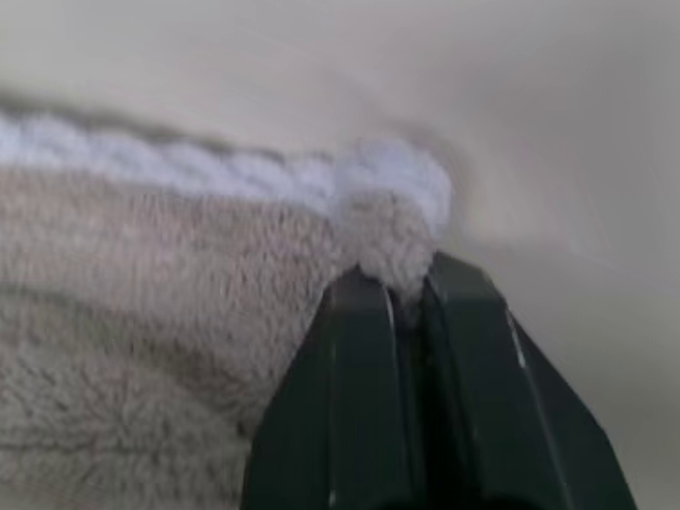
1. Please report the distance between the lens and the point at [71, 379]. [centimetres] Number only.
8.8
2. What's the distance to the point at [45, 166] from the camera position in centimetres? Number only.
9.4
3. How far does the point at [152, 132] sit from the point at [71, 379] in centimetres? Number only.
3.5
